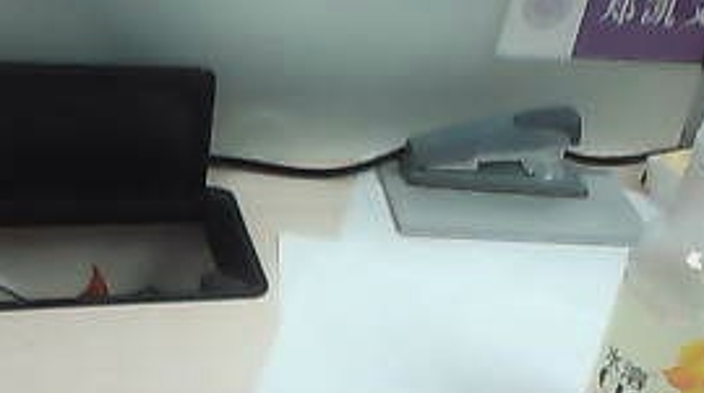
Would the bottle @ (x=694, y=277) have to shift right in the image to move horizontally toward the grey stapler @ (x=514, y=149)? No
Scanning the image like a line of English text, which would you come to first, the bottle @ (x=694, y=277) or the grey stapler @ (x=514, y=149)? The grey stapler
If the grey stapler @ (x=514, y=149) and the bottle @ (x=694, y=277) were towed in a line straight toward the camera, would the grey stapler @ (x=514, y=149) be in front? No
In a nearest-first ordering of the grey stapler @ (x=514, y=149) and the bottle @ (x=694, y=277) by distance from the camera, would placing the bottle @ (x=694, y=277) first be correct or wrong? Correct
